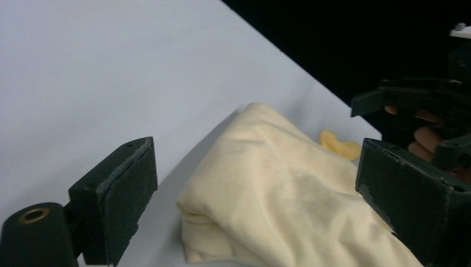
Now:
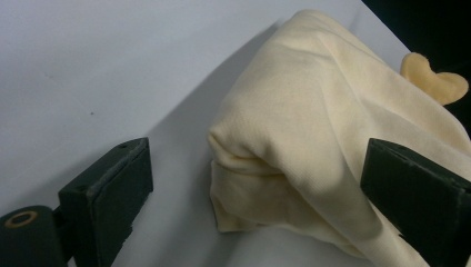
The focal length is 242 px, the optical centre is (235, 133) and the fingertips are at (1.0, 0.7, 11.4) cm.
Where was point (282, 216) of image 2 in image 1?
[228, 251]
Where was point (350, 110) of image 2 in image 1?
[273, 178]
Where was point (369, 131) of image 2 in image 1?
[286, 191]
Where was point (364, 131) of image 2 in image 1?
[282, 191]
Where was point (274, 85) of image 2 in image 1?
[216, 169]
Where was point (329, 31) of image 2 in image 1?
[265, 122]
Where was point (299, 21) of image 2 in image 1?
[245, 116]
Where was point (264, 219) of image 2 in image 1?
[217, 252]
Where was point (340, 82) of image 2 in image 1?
[267, 160]
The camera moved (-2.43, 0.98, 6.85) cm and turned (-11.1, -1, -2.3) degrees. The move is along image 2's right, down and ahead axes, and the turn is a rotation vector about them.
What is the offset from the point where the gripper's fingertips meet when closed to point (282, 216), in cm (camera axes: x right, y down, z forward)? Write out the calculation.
Same point in image 1: (228, 251)
Lens distortion: small
Corrected for the turn = (228, 251) rotated by (11.1, 1, 2.3) degrees = (229, 197)
Disparity in x = 229 − 282 = -53 px
Pixels from centre = 229 − 235 = -6 px
Depth = (focal length × move right − pixels from centre × move ahead) / disparity = (242 × (-2.43) − (-6) × 6.85) / (-53) = (-588.06 − (-41.1)) / (-53) = -546.96 / (-53) = 10.3 cm
Right of the camera = (x − centre x) × depth / focal length = (282 − 235) × 10.3 / 242 = 2.0 cm
Down from the camera = (y − centre y) × depth / focal length = (216 − 133) × 10.3 / 242 = 3.5 cm
From the fingertips = (right, down, depth) − fingertips = (2.0, 3.5, 10.3) − (1.0, 0.7, 11.4) = (1.0, 2.8, -1.1) cm
Between the fingers? no
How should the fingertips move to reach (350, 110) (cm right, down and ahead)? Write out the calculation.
Same point in image 1: (273, 178)
Lens distortion: small
Corrected for the turn = (273, 178) rotated by (11.1, 1, 2.3) degrees = (276, 132)
Disparity in x = 276 − 350 = -74 px
Pixels from centre = 276 − 235 = 41 px
Depth = (focal length × move right − pixels from centre × move ahead) / disparity = (242 × (-2.43) − 41 × 6.85) / (-74) = (-588.06 − 280.85) / (-74) = -868.91 / (-74) = 11.7 cm
Right of the camera = (x − centre x) × depth / focal length = (350 − 235) × 11.7 / 242 = 5.6 cm
Down from the camera = (y − centre y) × depth / focal length = (110 − 133) × 11.7 / 242 = -1.1 cm
From the fingertips = (right, down, depth) − fingertips = (5.6, -1.1, 11.7) − (1.0, 0.7, 11.4) = (4.6, -1.8, 0.3) cm
Between the fingers? maybe
